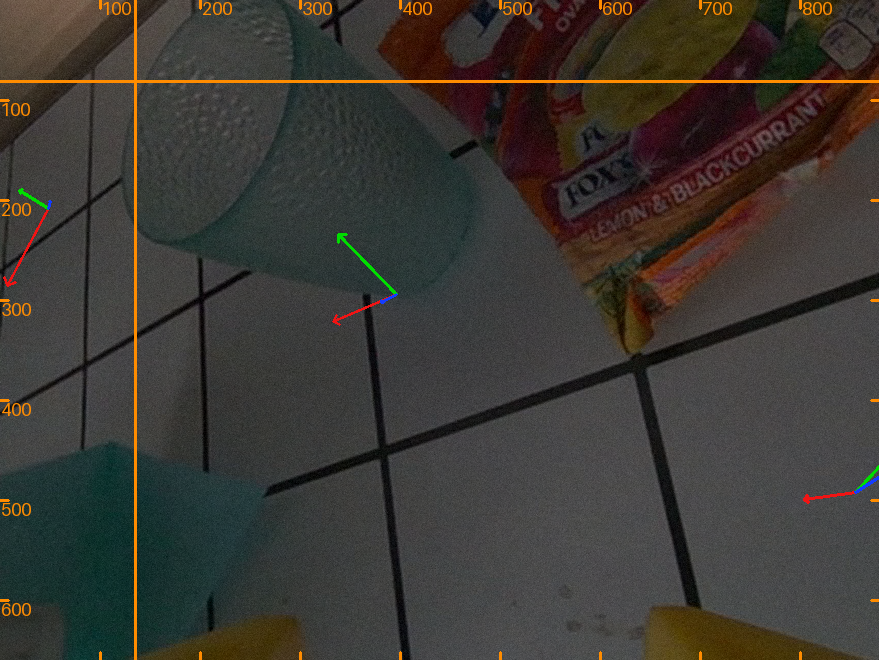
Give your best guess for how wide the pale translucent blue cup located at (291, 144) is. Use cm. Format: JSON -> {"estimate_cm": 6.8}
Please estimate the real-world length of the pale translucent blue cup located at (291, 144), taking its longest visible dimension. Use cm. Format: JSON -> {"estimate_cm": 11.1}
